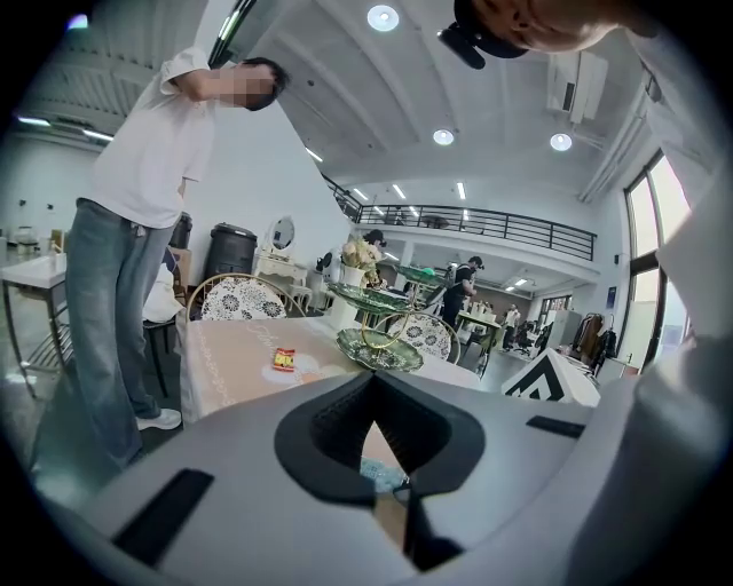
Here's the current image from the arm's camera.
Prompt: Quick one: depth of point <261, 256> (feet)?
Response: 7.8

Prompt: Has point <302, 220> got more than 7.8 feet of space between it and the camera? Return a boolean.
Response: true

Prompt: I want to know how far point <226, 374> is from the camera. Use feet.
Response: 0.8

